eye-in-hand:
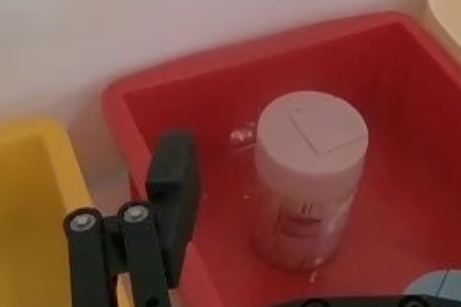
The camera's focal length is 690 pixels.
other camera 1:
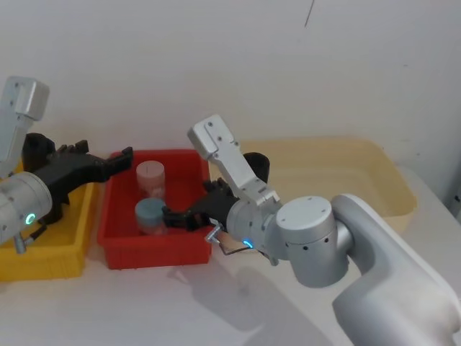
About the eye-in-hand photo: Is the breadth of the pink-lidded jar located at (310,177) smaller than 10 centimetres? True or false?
true

